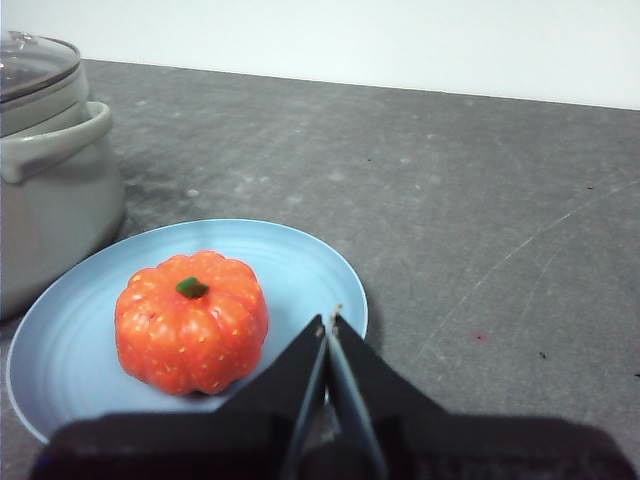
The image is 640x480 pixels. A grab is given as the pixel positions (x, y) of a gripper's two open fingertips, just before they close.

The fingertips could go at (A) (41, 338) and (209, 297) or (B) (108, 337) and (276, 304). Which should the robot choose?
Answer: B

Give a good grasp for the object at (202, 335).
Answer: [[105, 348], [274, 302]]

